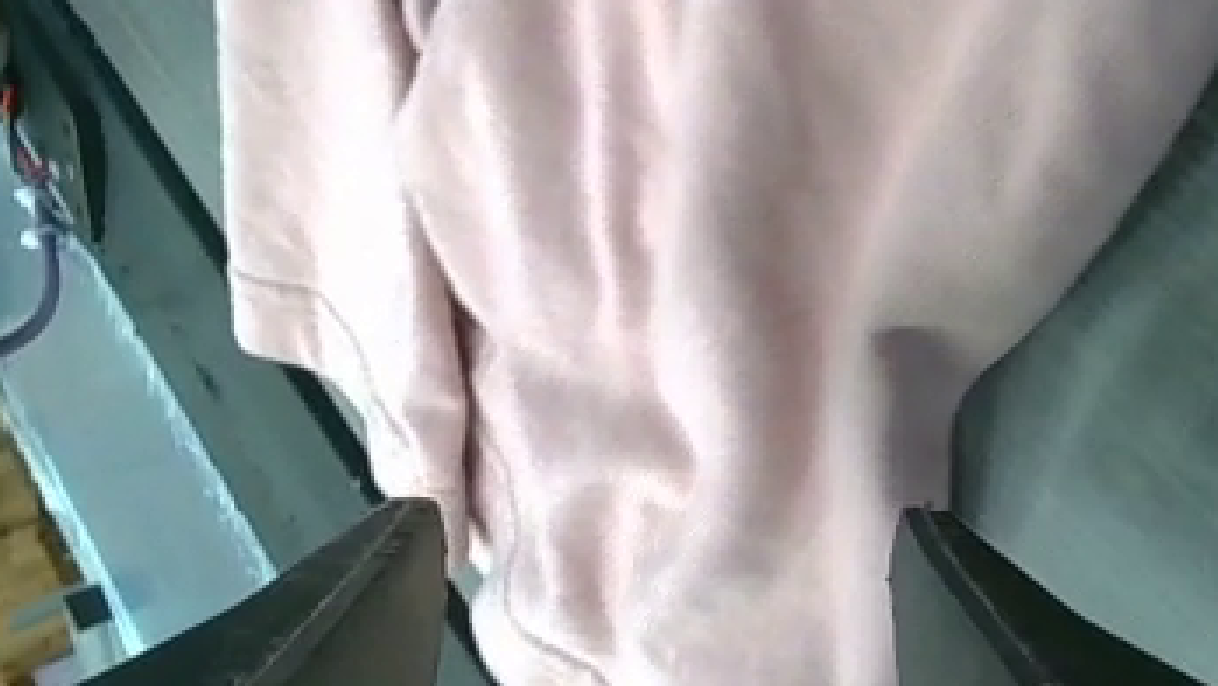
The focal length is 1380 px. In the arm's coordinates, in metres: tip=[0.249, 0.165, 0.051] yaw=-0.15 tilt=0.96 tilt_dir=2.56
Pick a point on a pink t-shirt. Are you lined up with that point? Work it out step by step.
Pink t-shirt: pixel (754, 127)
Where the gripper would land if lowered straight down: (890, 431)
Gap right in the image ≈ -0.023 m
Gap up in the image ≈ 0.033 m
Image right, in the arm's axes = (cos(yaw), sin(yaw)) = (cos(-0.15), sin(-0.15)) = (0.989, -0.149)
Image up, in the arm's axes = (-sin(yaw), cos(yaw)) = (0.149, 0.989)
Move = gap right * image right + gap up * image up = -0.023 * (0.989, -0.149) + 0.033 * (0.149, 0.989) = (-0.018, 0.036) m
New position = tip + move = (0.249, 0.165) + (-0.018, 0.036) = (0.231, 0.201) m
Distance to move = sqrt((-0.018)^2 + 0.036^2) = 0.040 m
Lined up (within 0.02 m)? 0.040 >= 0.02, so no
